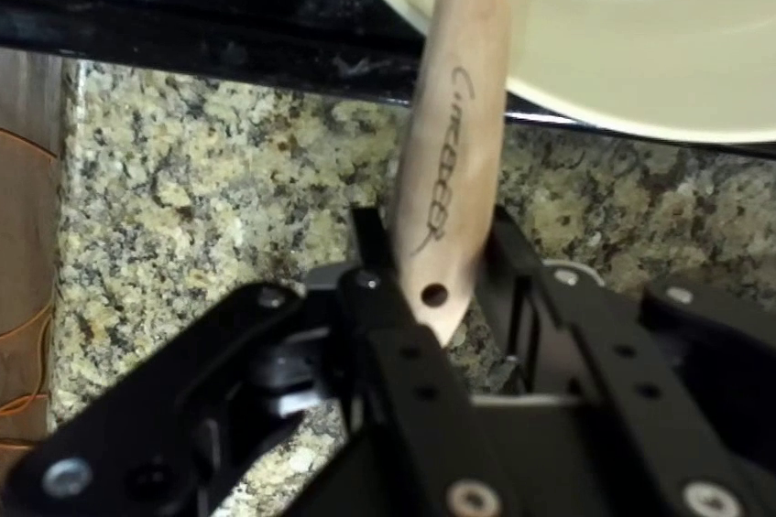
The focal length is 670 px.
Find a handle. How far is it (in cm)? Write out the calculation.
Location: (447, 177)
Endpoints: (416, 89), (504, 105)
Apparent size = √((504 − 416)² + (105 − 89)²) = 89 px
True size ≈ 2.0 cm
Depth = focal length × true size ÷ apparent size = 670 × 2.0 ÷ 89 = 15.1 cm
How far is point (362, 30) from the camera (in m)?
0.23
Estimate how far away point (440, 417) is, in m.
0.08
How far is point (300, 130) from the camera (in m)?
0.30
